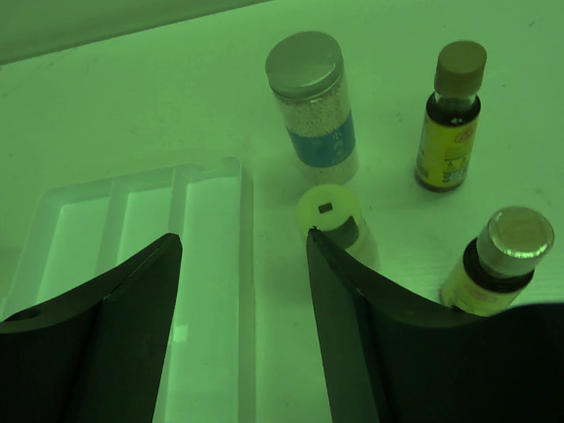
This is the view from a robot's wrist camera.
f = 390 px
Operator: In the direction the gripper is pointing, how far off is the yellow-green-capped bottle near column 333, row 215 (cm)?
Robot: 7.6
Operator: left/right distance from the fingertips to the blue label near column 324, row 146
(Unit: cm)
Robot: right by 6.5
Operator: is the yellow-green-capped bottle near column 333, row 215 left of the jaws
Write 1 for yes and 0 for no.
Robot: 0
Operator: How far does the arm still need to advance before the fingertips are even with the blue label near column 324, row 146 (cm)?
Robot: 16.1
